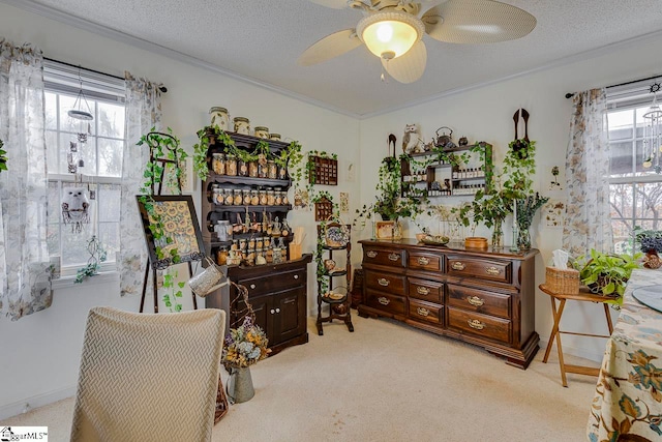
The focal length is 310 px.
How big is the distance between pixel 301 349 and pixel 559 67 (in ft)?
11.5

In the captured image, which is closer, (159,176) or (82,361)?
(82,361)

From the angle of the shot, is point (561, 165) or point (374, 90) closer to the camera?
point (561, 165)

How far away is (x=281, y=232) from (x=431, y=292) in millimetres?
1603

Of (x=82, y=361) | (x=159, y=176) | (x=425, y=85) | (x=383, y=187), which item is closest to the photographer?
(x=82, y=361)

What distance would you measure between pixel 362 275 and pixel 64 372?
2.84m

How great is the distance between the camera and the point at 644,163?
8.21 feet

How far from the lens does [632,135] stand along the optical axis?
2.59m

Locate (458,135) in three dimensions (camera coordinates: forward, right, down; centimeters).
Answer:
(349, 143, -96)

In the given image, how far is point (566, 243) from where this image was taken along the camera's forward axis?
2.74 m

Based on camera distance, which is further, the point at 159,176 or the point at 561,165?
the point at 561,165

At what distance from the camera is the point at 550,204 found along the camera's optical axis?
291 cm

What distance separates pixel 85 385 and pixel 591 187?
3.52 m

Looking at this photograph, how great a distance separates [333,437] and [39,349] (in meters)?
2.01

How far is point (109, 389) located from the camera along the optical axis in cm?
113

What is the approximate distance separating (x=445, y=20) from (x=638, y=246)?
2.50 m

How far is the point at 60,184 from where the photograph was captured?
7.14 ft

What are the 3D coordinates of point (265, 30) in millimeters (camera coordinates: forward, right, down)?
(2285, -481, -1394)

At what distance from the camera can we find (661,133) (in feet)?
8.02

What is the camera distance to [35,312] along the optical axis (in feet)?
6.63

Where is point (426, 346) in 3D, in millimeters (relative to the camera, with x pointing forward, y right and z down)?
(2961, 908, 1187)

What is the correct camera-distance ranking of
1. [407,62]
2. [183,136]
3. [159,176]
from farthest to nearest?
[183,136] > [159,176] > [407,62]

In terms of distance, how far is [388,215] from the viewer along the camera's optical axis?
12.7 feet
